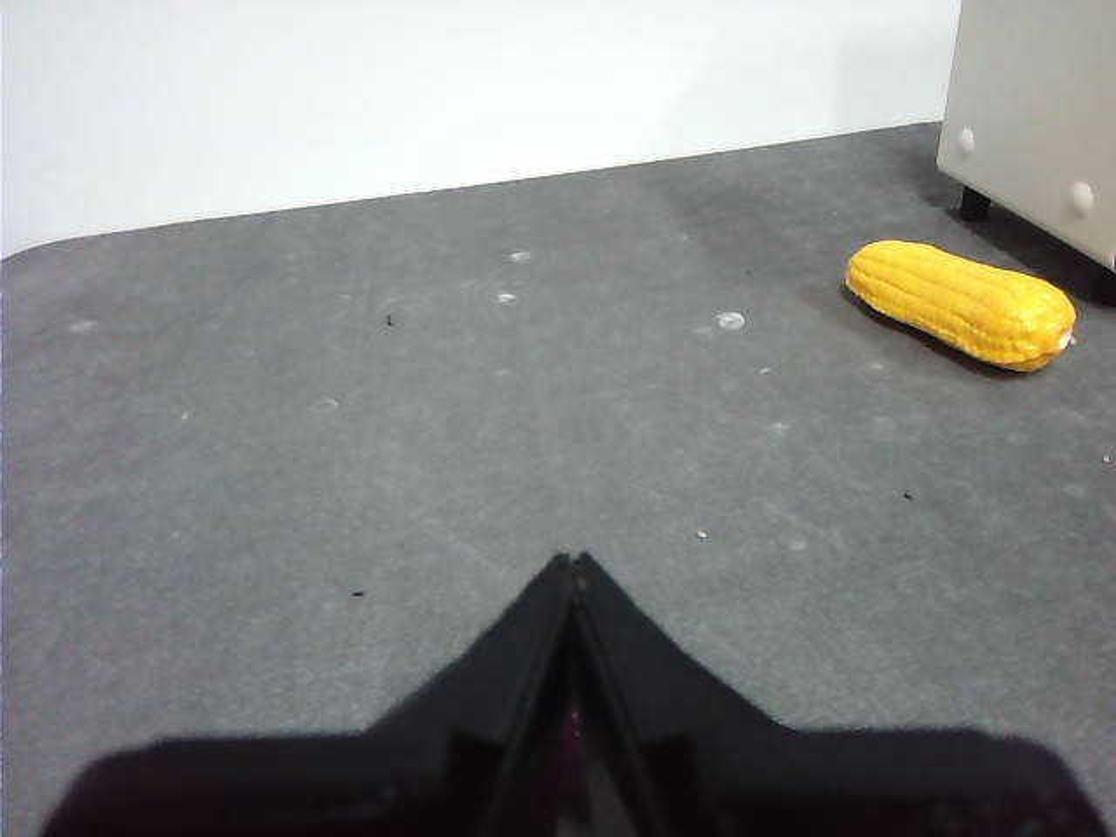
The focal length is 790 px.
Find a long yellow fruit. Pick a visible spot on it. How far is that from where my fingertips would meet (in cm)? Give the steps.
Where the fingertips would meet: at (577, 609), depth: about 12.3 cm
Long yellow fruit: at (1005, 318), depth: about 36.6 cm
Ahead = object depth - fingertip depth = 36.6 - 12.3 = 24.3 cm
Right of the fingertips: about 19.8 cm
Down from the fingertips: about -7.6 cm
Straight-line distance = sqrt(ahead^2 + right^2 + down^2) = sqrt(24.3^2 + 19.8^2 + (-7.6)^2) = 32.3 cm
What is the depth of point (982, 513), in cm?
30.6
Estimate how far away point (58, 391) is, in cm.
46.0
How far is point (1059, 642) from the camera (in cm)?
25.4
